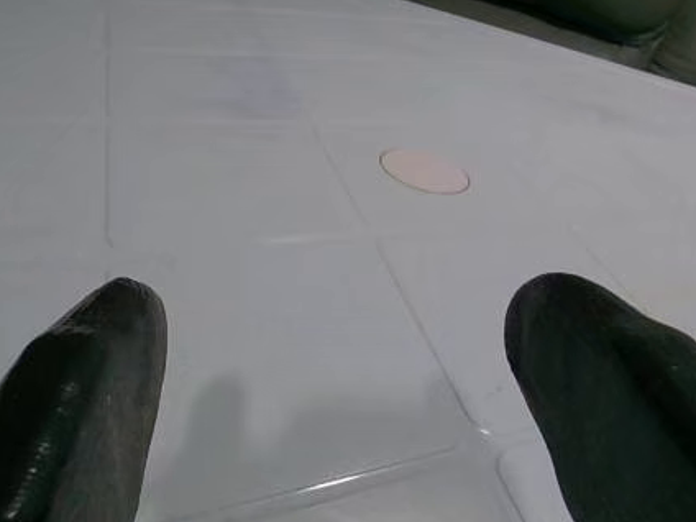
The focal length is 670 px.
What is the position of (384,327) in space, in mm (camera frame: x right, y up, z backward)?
(13, -23, -233)

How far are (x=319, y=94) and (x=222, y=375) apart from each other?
0.257m

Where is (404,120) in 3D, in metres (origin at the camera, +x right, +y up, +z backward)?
(0.034, 0.085, -0.405)

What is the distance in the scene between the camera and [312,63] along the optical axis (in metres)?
0.464

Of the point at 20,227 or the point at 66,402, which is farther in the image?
the point at 20,227

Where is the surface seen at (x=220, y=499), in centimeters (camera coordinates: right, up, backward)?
(-3.2, -5.9, -16.2)

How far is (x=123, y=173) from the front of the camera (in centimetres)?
27.9

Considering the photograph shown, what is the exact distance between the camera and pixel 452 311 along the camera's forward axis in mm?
250

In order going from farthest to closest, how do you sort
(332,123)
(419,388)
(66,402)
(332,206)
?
1. (332,123)
2. (332,206)
3. (419,388)
4. (66,402)

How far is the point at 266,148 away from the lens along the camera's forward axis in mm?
331

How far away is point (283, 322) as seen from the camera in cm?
22.2

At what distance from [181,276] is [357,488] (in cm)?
9.8

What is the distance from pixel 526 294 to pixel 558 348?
14mm

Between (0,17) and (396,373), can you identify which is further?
(0,17)

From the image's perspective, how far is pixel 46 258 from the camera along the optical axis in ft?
0.722

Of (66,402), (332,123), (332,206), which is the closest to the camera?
(66,402)

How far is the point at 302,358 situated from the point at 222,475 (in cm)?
5.2

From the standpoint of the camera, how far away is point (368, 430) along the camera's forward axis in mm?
192

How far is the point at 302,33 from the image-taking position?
52.3 centimetres

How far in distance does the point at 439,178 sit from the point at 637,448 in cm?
28.4

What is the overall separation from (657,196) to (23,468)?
39.9 centimetres

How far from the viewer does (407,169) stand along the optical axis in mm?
347

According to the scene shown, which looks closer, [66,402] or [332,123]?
[66,402]
